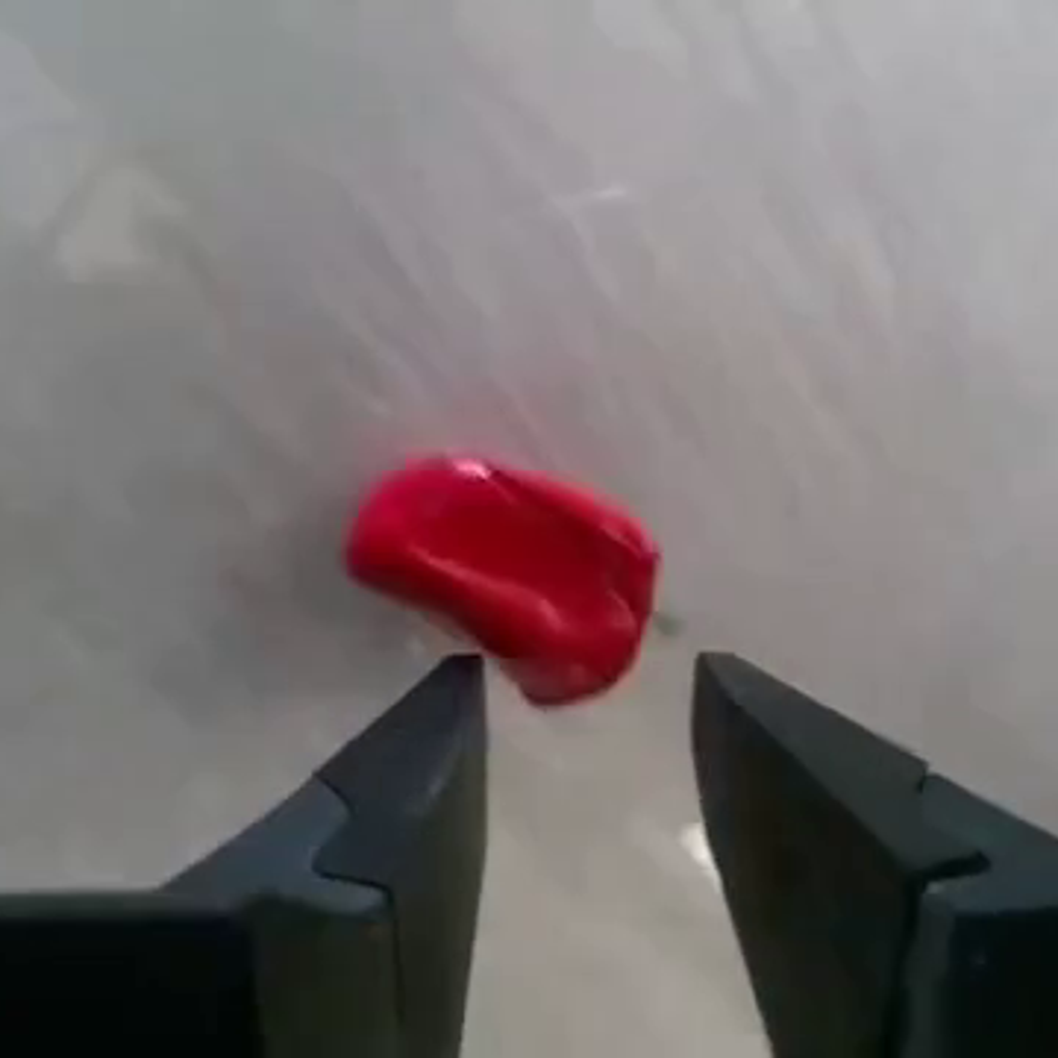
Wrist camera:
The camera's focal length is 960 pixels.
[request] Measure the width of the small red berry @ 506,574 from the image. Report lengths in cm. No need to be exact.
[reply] 2 cm
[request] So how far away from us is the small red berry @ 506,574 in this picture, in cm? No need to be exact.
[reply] 11 cm
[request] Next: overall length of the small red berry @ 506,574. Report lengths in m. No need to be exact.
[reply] 0.04 m
